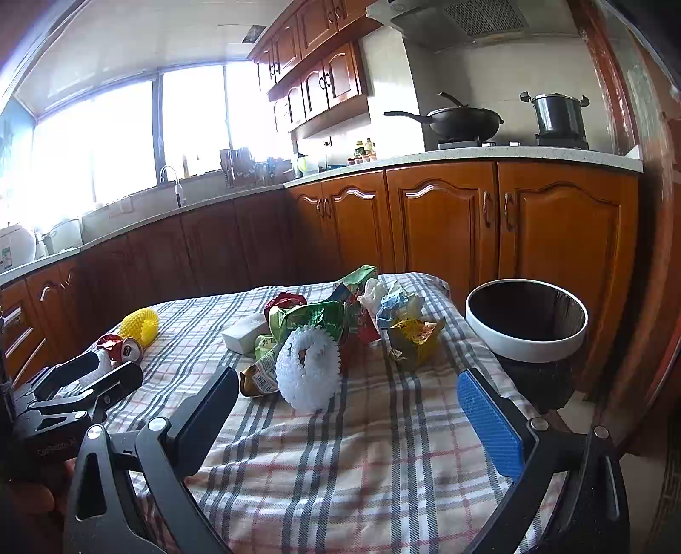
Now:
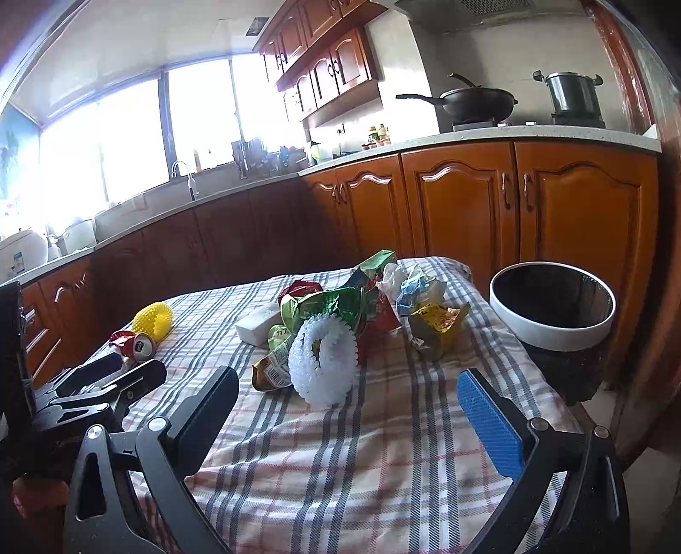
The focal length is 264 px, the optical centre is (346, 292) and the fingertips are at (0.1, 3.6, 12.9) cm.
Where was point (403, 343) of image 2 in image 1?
[382, 355]
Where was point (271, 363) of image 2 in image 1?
[258, 370]
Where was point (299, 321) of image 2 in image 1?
[286, 331]
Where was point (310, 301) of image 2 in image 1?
[296, 313]
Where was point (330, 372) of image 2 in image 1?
[315, 380]
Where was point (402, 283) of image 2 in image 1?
[382, 298]
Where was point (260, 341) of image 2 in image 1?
[246, 350]
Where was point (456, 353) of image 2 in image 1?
[432, 364]
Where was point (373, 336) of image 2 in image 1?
[354, 348]
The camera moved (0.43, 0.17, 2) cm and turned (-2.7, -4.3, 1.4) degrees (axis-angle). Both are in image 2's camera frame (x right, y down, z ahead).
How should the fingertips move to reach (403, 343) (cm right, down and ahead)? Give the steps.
Match in image 1: (382, 355)
Lens distortion: small
Corrected for the turn = (382, 355) rotated by (2.7, 4.3, -1.4) degrees = (403, 342)
Parallax in y = 342 - 343 = -1 px, too small to triangulate
Depth ≈ 29.5 cm
Right of the camera ≈ 6.6 cm
Down from the camera ≈ 5.9 cm
Offset = (right, down, depth) - fingertips = (6.6, 5.9, 29.5) - (0.1, 3.6, 12.9) = (6.5, 2.3, 16.6) cm
Between the fingers? no
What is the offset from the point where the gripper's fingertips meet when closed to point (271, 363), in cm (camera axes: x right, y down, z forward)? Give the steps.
Match in image 1: (258, 370)
Lens distortion: too large to triangulate
Depth ≈ 25.4 cm
Right of the camera ≈ -7.6 cm
Down from the camera ≈ 7.2 cm
Offset = (right, down, depth) - fingertips = (-7.6, 7.2, 25.4) - (0.1, 3.6, 12.9) = (-7.7, 3.6, 12.5) cm
Between the fingers? no
